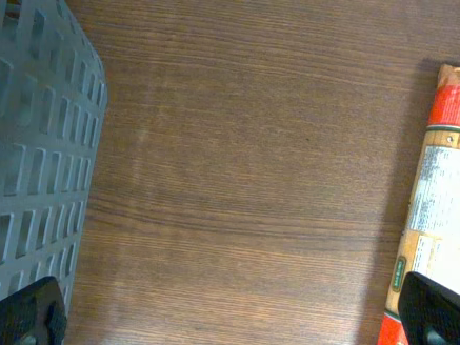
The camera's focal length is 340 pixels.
In the wrist camera view, aligning the jaws with the grey slotted basket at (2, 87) takes a move of 4.8 inches left and 1.4 inches up.
